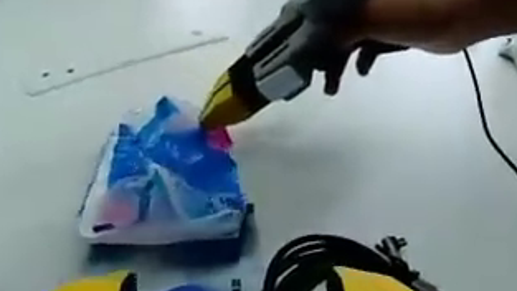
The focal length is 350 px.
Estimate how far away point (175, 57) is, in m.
0.445
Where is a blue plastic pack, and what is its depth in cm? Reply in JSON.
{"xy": [166, 187], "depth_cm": 21.2}
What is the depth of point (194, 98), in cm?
36.8
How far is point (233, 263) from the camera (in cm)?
20.9
